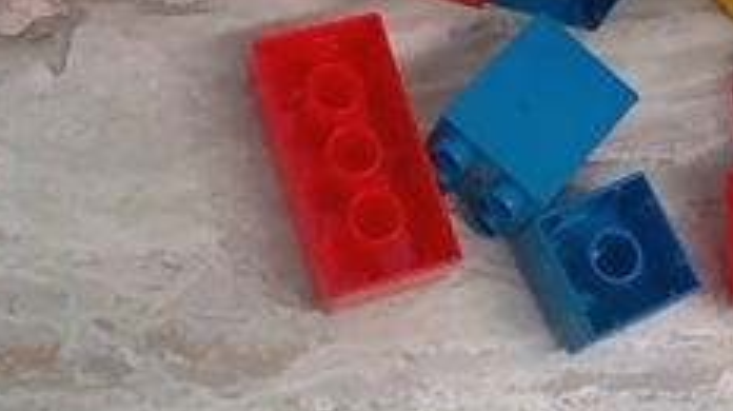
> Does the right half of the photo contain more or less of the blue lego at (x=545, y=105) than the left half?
More.
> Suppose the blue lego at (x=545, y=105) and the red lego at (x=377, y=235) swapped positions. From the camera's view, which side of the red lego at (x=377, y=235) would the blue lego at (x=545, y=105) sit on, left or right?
Left.
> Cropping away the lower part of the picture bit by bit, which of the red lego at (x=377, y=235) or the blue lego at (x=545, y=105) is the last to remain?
The blue lego.
